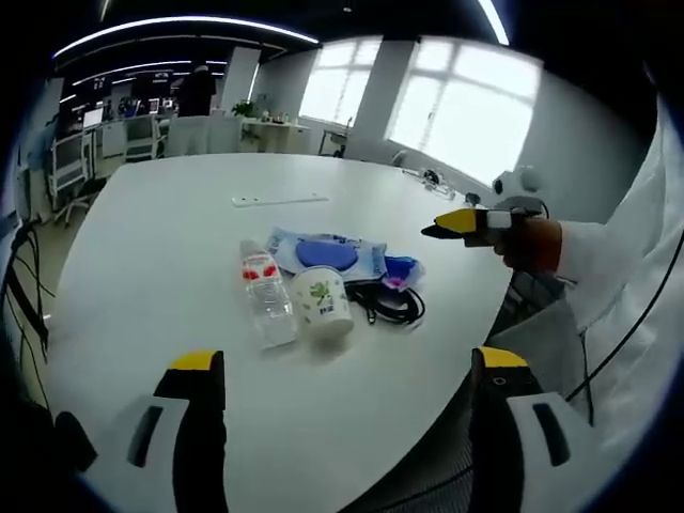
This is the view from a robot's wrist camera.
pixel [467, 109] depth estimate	190.9 cm
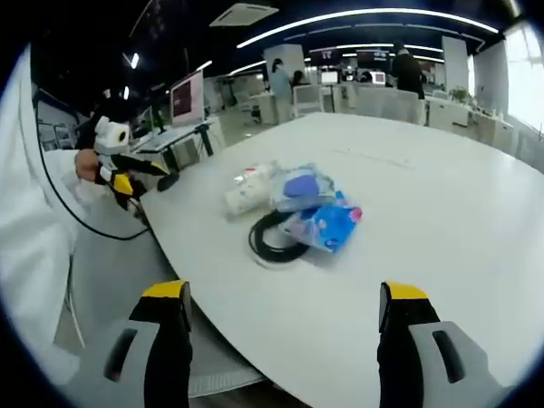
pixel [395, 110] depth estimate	95.5 cm
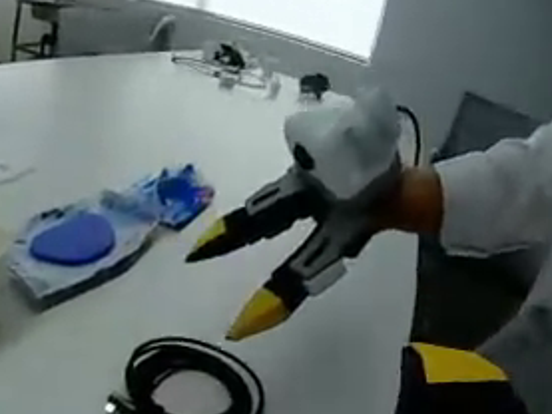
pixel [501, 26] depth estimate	194.3 cm
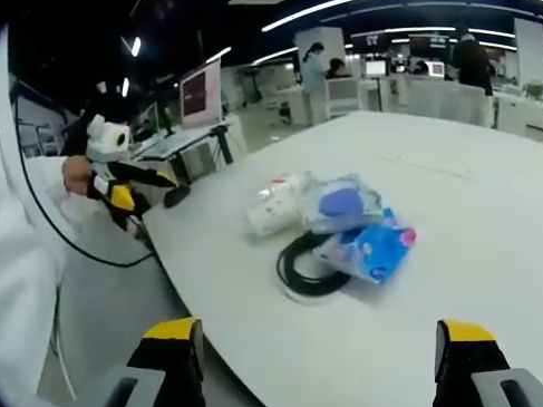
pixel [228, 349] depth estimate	23.9 cm
